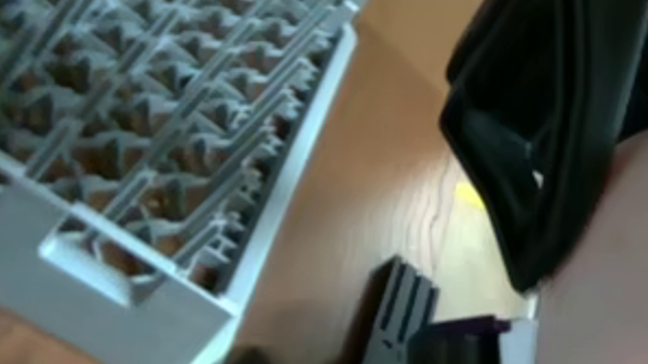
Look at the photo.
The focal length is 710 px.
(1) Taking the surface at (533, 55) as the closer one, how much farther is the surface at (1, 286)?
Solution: 12.4 inches
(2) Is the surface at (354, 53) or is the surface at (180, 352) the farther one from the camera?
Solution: The surface at (354, 53)
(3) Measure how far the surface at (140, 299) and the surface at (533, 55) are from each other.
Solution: 13.8 inches
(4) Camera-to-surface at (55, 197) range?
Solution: 16.4 inches
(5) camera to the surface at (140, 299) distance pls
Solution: 17.7 inches
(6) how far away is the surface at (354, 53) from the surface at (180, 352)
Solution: 19.6 inches
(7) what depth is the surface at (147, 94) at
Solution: 23.7 inches
